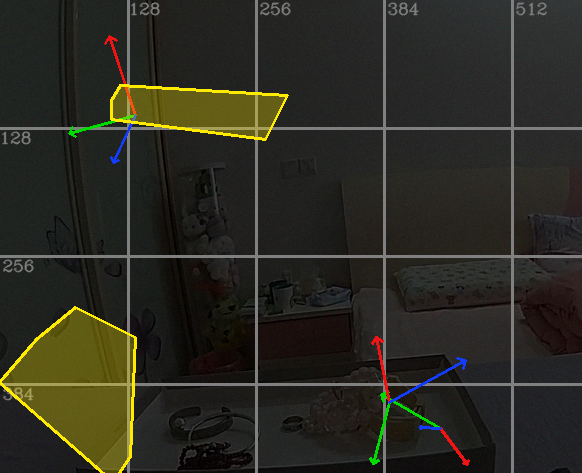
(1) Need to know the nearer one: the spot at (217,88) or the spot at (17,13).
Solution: The spot at (17,13).
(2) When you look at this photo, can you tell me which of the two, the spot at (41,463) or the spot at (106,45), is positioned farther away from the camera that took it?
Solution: The spot at (106,45).
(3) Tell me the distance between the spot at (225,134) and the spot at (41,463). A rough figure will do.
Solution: About 2.2 m.
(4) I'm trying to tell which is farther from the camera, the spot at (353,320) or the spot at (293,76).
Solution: The spot at (293,76).
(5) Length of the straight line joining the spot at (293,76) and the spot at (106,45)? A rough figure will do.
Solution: About 1.0 m.
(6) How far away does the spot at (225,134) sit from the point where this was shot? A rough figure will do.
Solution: About 2.5 m.
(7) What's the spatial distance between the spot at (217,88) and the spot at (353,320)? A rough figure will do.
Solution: About 1.4 m.
